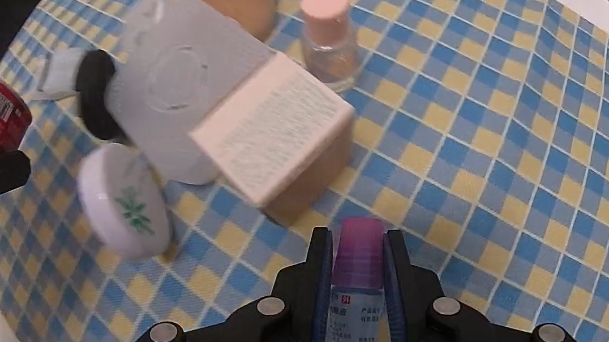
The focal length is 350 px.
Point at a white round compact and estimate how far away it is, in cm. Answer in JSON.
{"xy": [122, 200], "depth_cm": 12.1}
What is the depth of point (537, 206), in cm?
16.3
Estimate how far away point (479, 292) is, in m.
0.149
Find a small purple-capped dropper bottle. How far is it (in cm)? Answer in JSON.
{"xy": [357, 300], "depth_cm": 10.2}
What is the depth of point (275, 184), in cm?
11.9
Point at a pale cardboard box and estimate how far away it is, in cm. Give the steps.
Location: (279, 137)
Edges: (233, 185), (329, 89)
Apparent size = √((329 − 233)² + (185 − 89)²) = 136 px
Physical size ≈ 5.0 cm
Distance = focal length × physical size ÷ apparent size = 350 × 5.0 ÷ 136 = 12.9 cm
